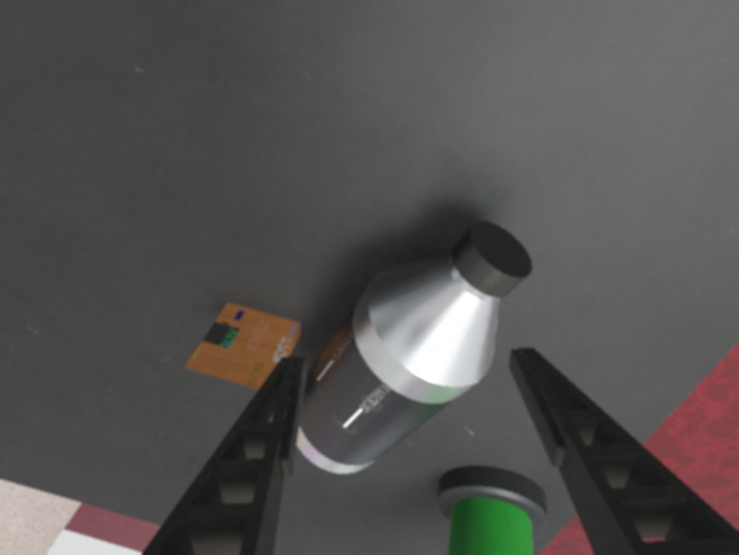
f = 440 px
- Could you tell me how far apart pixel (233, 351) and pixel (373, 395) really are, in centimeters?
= 10.5
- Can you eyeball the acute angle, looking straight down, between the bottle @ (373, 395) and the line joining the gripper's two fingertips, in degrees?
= 63
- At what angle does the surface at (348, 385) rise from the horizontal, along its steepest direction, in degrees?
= 37
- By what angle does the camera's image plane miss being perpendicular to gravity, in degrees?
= 43
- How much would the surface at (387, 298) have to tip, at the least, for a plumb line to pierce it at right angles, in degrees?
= 73
